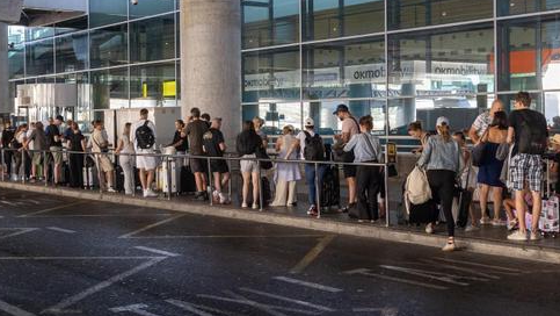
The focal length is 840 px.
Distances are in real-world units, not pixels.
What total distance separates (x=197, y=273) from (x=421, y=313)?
2774 millimetres

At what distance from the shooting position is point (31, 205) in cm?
1708

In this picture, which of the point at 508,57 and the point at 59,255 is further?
the point at 508,57

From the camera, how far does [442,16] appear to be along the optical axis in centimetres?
2079

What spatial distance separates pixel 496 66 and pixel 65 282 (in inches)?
537

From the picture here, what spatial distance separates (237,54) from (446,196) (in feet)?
30.1

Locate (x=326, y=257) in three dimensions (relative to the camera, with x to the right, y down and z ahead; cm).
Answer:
(56, 121, 1040)

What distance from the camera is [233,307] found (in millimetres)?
7548

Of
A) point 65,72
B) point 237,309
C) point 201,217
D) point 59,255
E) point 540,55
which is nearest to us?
point 237,309

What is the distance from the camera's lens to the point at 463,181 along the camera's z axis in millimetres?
12650

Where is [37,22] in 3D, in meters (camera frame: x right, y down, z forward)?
(-10.74, -5.98, 36.32)

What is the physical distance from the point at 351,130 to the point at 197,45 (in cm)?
607

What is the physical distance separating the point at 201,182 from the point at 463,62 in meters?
7.61

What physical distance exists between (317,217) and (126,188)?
6.04m

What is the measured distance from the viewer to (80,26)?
35415mm

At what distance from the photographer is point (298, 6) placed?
24520mm

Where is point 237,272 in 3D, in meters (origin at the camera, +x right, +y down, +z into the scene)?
(-0.48, 1.26, 9.29)

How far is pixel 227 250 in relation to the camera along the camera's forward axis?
35.8ft

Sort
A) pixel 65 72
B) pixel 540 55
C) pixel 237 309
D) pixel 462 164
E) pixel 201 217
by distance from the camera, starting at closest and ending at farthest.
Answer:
pixel 237 309 < pixel 462 164 < pixel 201 217 < pixel 540 55 < pixel 65 72

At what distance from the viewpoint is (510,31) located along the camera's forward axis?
19.6m

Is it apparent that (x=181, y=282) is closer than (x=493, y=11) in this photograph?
Yes

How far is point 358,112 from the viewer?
22.9 metres

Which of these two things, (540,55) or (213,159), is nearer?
(213,159)
